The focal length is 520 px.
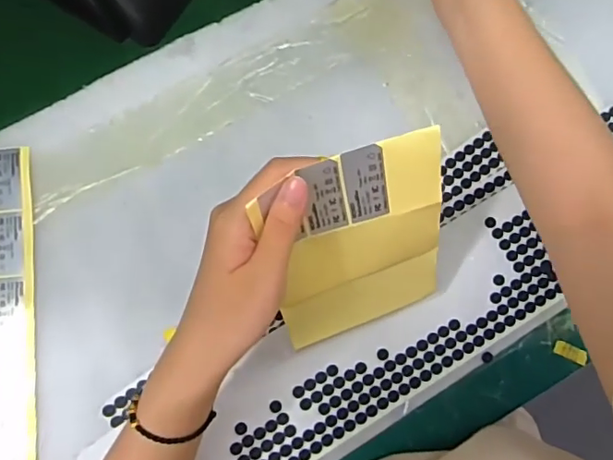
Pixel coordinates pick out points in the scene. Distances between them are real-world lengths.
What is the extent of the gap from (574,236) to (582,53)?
0.812 feet

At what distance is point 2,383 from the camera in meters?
0.45

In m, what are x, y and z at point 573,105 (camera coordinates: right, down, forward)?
(0.183, -0.085, 0.344)

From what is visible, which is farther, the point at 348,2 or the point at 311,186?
the point at 348,2

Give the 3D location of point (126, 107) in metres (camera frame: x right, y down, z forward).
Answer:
(-0.160, -0.109, 0.474)

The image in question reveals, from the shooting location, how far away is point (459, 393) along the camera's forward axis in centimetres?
44.0

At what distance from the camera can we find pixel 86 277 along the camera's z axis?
457mm

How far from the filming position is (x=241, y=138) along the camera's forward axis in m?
0.47

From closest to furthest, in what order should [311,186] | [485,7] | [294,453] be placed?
1. [311,186]
2. [485,7]
3. [294,453]

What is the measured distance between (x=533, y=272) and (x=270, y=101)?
0.920 feet

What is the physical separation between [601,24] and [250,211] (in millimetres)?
419

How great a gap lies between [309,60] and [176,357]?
29.5cm

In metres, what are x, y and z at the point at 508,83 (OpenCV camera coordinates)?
(0.147, -0.107, 0.369)

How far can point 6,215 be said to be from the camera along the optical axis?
46.5cm

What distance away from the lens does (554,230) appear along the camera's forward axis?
0.35 m

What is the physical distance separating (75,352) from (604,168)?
0.43 metres

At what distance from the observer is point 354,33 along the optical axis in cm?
47.9

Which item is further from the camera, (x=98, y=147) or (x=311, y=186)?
(x=98, y=147)

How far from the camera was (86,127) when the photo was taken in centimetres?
47.1

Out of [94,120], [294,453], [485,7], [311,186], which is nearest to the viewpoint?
[311,186]

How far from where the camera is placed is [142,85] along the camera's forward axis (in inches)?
18.72

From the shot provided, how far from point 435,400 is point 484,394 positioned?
0.04m
